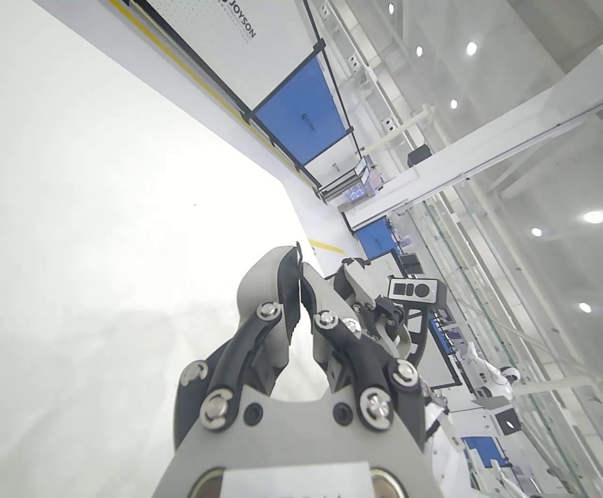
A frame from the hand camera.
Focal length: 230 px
[INFO] measured depth of the spot at pixel column 372, row 96: 4.58 m.
[INFO] depth at the spot at pixel column 132, row 360: 0.18 m.
[INFO] estimated depth of the spot at pixel column 480, row 53: 2.86 m.
[INFO] the spot at pixel column 115, row 153 camera depth: 0.24 m.
[INFO] more distant: the spot at pixel column 293, row 174 or the spot at pixel column 273, row 46: The spot at pixel column 293, row 174.
[INFO] the spot at pixel column 277, row 129 distance to camera: 2.24 m.
